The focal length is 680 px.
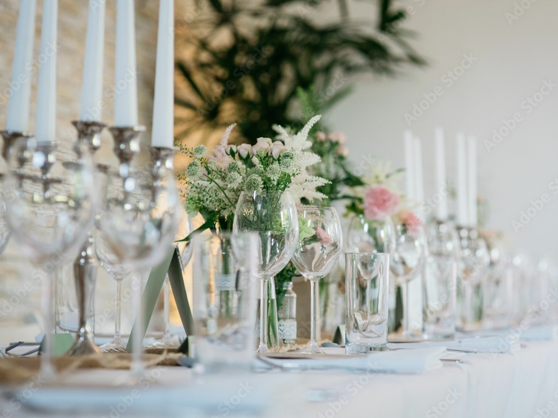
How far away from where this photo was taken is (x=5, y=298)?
10.2 feet

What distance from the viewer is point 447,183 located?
3.74 m

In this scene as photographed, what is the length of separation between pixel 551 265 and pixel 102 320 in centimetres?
223

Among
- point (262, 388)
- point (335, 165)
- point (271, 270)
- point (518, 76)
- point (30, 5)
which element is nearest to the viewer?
point (262, 388)

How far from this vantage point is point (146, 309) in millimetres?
1137

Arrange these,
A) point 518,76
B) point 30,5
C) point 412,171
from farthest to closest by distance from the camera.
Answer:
point 518,76, point 412,171, point 30,5

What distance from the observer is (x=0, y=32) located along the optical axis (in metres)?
3.09

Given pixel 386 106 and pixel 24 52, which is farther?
pixel 386 106

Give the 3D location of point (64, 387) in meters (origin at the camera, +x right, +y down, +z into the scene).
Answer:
(-0.21, 0.17, 0.65)

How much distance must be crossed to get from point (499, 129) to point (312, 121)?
2.64 m

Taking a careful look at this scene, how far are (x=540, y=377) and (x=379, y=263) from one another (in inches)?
24.2

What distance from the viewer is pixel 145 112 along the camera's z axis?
4.10 metres

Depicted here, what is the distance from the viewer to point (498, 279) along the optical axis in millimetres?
2569

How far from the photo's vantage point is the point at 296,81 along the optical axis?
4.17 meters

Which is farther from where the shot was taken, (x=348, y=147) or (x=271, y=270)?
(x=348, y=147)

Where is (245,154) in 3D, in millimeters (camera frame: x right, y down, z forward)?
(-64, -105, 1323)

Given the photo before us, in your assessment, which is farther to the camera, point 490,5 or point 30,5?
point 490,5

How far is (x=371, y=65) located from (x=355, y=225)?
2.45 meters

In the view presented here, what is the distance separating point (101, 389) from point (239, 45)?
3.84m

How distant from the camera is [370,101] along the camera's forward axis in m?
4.08

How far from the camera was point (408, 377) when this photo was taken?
93 centimetres

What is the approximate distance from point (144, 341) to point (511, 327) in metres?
1.23

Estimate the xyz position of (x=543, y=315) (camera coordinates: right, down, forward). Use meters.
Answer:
(1.02, 0.41, 2.64)
